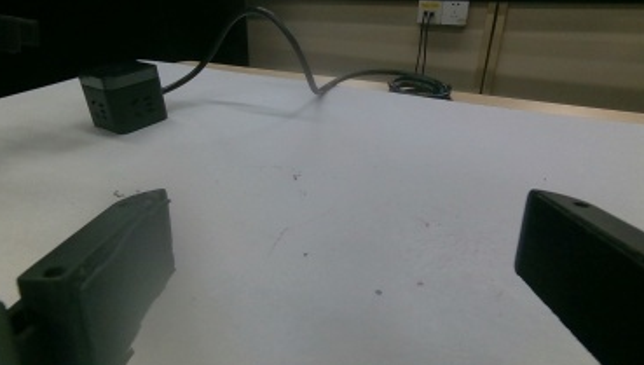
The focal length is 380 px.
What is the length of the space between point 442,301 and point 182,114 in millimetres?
333

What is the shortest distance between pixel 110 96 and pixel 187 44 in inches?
40.35

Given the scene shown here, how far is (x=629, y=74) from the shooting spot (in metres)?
1.20

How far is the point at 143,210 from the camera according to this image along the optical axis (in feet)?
0.26

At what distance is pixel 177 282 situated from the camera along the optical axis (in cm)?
19.2

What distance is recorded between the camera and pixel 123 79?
34.2 centimetres

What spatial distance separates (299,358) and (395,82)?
0.40 m

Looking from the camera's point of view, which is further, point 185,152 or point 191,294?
point 185,152

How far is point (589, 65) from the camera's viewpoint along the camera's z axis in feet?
4.05

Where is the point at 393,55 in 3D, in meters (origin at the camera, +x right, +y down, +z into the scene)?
(0.278, -0.499, 1.489)

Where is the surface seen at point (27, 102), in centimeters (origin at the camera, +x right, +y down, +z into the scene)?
(-36.6, -10.0, 45.2)

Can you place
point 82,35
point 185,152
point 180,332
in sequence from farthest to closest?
point 82,35
point 185,152
point 180,332

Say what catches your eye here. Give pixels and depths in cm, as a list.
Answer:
- cube [124, 96]: 34.8 cm

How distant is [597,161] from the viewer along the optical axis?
293 mm

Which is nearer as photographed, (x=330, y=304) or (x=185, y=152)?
(x=330, y=304)

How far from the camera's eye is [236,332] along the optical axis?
166 millimetres

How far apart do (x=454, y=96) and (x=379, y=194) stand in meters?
0.25

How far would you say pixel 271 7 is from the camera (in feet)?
5.32
